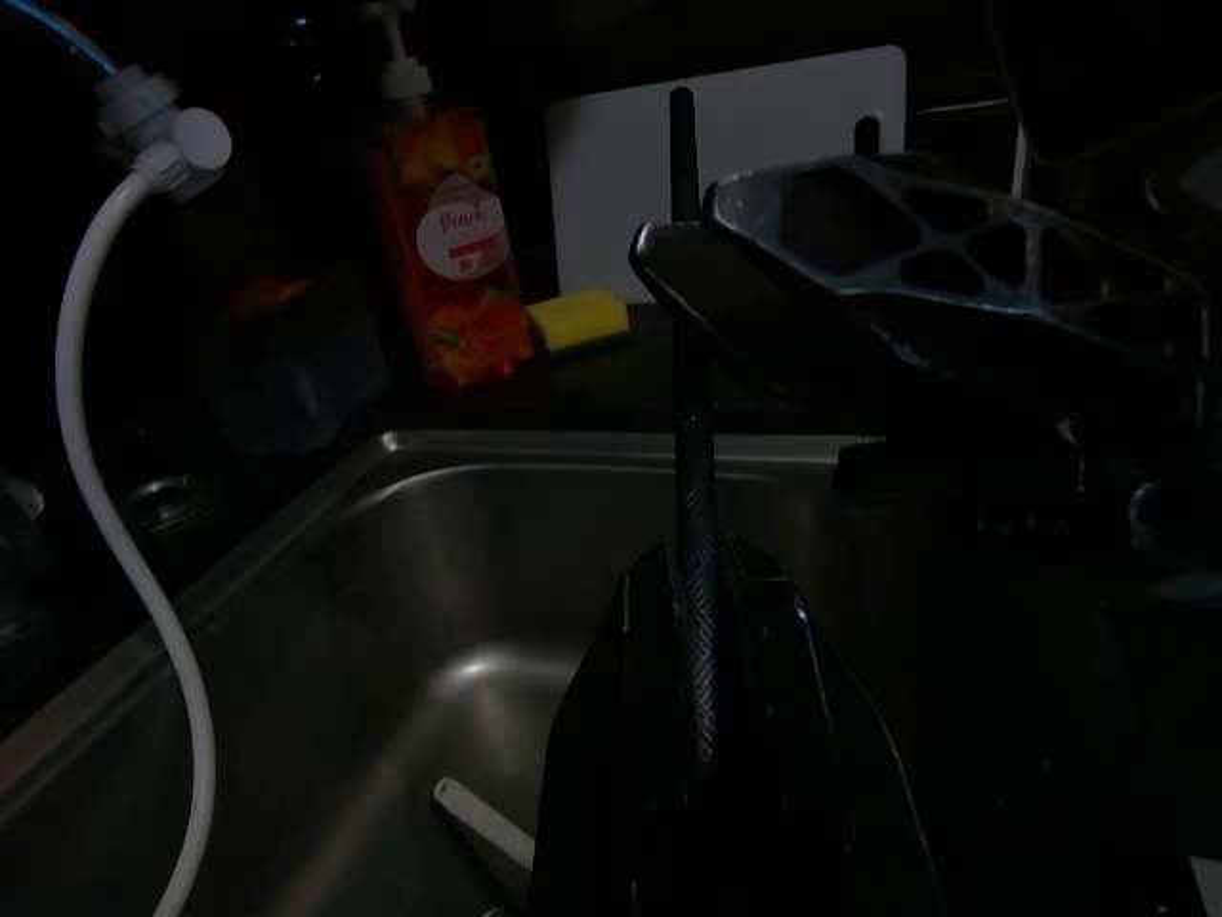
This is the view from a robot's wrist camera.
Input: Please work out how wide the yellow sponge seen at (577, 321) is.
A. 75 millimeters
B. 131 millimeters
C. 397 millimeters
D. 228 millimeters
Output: A
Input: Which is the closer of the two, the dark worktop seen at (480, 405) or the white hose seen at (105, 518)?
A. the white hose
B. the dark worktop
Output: A
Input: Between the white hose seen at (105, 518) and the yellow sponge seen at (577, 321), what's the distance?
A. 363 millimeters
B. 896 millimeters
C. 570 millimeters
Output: A
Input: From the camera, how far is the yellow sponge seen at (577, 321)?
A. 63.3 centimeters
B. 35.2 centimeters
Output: A
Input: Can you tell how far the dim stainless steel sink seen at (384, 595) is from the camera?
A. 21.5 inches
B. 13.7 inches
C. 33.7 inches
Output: A
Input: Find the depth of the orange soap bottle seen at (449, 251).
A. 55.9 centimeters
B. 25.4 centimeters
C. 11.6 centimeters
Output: A
